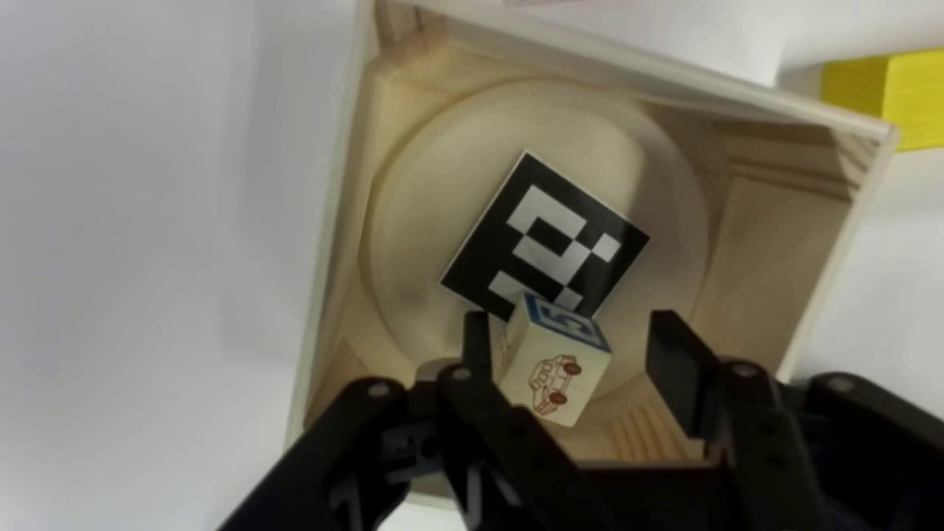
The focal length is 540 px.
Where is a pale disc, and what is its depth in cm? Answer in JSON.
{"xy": [442, 192], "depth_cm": 17.7}
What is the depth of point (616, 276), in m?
0.189
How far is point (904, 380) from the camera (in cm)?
22.2
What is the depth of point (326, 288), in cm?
13.8
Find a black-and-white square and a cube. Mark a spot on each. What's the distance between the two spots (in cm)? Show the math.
Black-and-white square: at (546, 235), depth ≈ 18.2 cm
Cube: at (557, 362), depth ≈ 16.5 cm
Gap in the image plane ≈ 4.0 cm
Depth gap = 18.2 - 16.5 = 1.7 cm
Total distance = √(gap in the image plane² + depth gap²) = √(4.0² + 1.7²) = 4.3 cm
